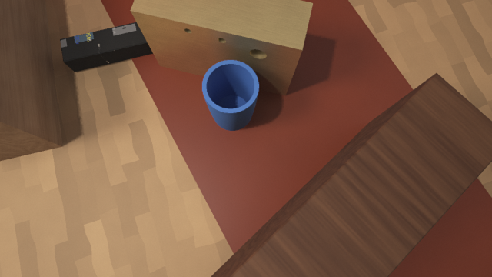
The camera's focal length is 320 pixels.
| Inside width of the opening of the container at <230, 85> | 3.4 cm |
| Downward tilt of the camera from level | 76 deg |
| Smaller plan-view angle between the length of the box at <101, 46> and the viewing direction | 71 deg |
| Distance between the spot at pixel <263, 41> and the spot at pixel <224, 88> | 6.7 cm |
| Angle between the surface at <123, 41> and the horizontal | 0 deg |
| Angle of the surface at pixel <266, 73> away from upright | 0 deg |
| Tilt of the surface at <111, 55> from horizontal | 89 deg |
